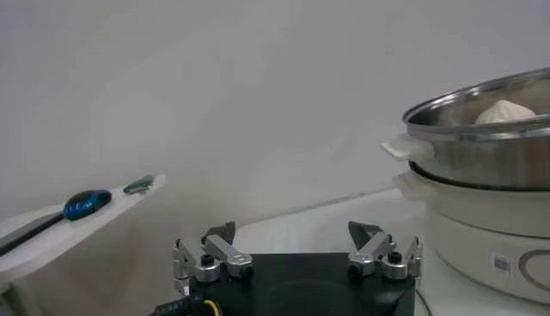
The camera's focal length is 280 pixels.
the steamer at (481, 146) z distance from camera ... 0.287 m
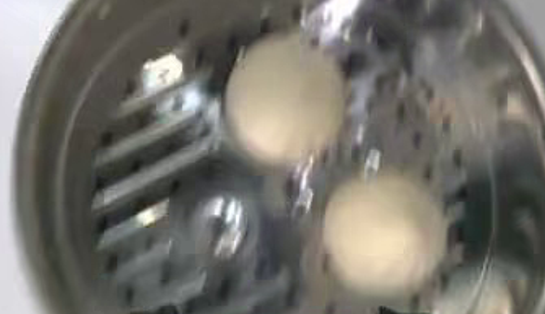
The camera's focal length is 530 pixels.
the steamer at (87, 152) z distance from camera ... 0.323 m
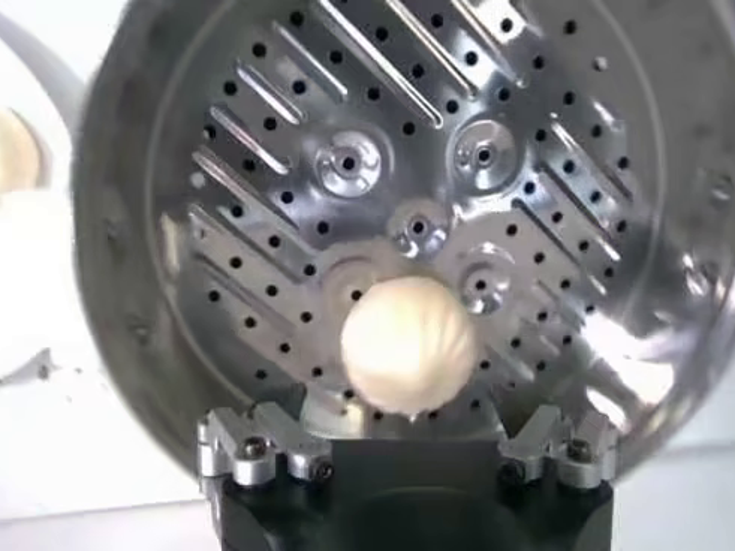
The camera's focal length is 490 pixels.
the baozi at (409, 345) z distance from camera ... 0.248 m
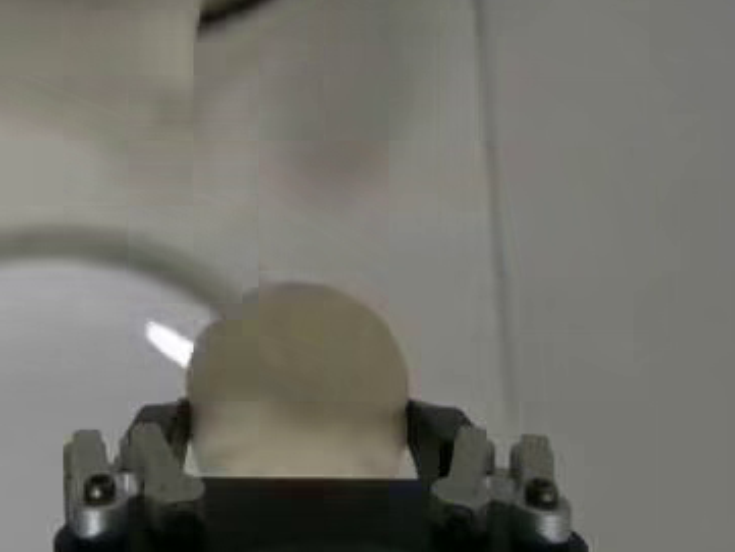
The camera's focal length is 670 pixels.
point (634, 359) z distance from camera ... 0.388 m
